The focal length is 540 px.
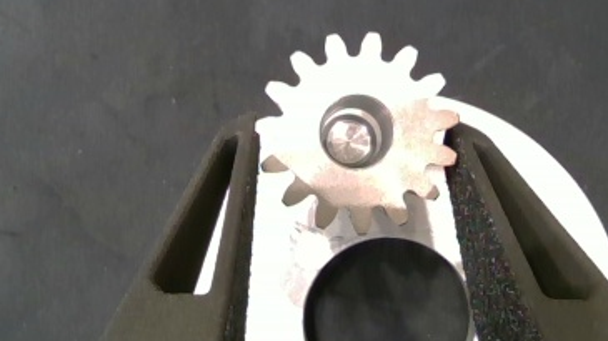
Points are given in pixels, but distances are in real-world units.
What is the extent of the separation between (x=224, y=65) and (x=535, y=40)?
0.322ft

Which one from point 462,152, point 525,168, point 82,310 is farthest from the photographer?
point 82,310

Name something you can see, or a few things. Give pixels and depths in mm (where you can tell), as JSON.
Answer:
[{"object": "planetary gear", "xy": [355, 153], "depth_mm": 112}, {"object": "white disc", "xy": [557, 208]}]

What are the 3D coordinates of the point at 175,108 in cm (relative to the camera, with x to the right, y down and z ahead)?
(-4.1, -2.0, 17.1)

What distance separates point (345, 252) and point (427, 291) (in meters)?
0.03

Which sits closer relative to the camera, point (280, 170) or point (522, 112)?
point (280, 170)

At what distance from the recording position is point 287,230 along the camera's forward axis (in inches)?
6.23

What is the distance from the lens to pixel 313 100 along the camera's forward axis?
0.11 m

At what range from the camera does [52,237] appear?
0.567 ft

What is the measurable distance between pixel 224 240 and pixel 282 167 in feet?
0.09

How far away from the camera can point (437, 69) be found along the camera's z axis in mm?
168

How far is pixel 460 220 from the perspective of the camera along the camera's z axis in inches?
4.35

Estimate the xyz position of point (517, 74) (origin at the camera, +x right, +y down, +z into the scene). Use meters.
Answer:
(0.067, -0.030, 0.167)

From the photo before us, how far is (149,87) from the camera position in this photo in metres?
0.17

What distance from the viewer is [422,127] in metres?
0.11

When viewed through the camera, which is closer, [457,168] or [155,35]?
[457,168]

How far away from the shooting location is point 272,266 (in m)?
0.16

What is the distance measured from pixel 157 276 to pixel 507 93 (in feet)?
0.42
